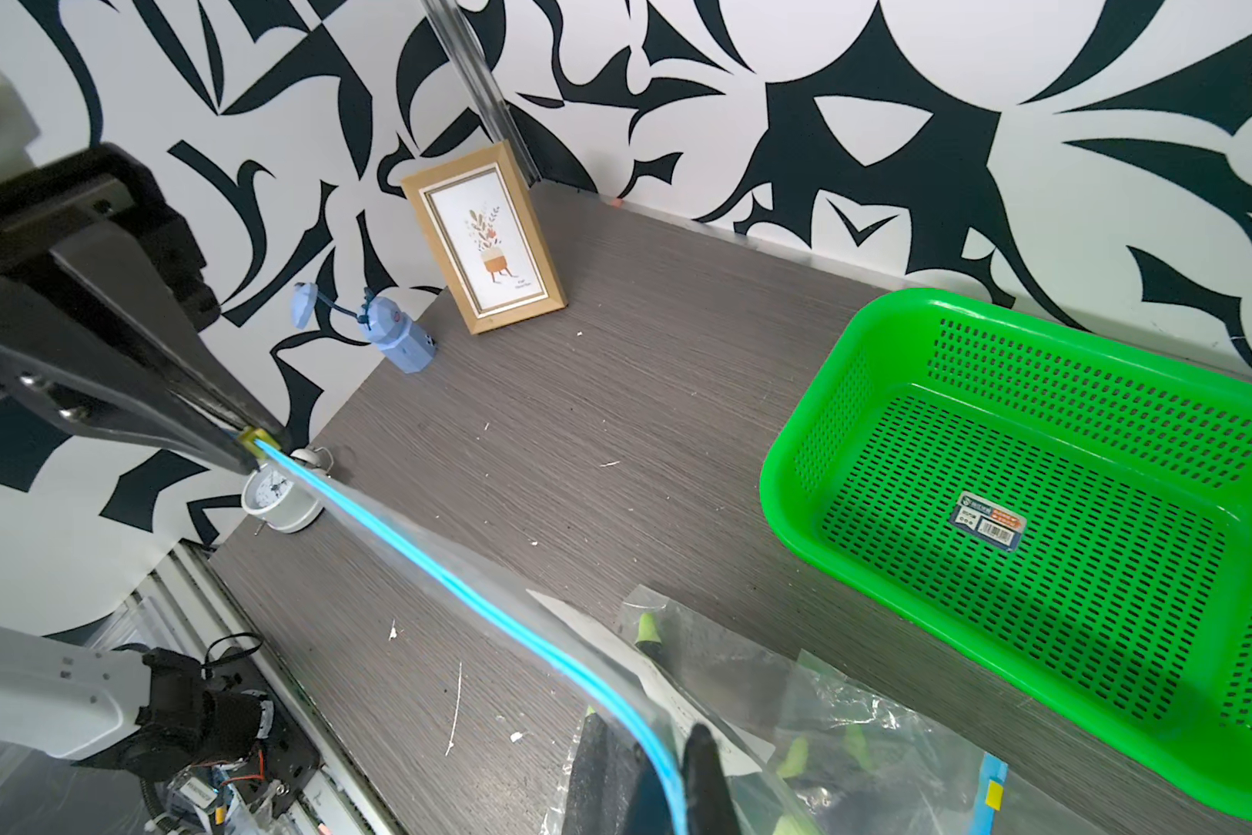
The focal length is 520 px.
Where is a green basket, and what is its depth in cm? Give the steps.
Pixel: (1198, 601)
Opposite edges: (1025, 691), (1219, 374)
Apparent size = sqrt((1219 - 1025)^2 + (691 - 374)^2) = 372 px
Actual size ≈ 25.4 cm
Distance = focal length * actual size / apparent size = 520 * 25.4 / 372 = 35.5 cm
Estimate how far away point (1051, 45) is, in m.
0.37
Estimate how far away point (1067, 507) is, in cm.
43.5
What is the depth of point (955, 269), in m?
0.55
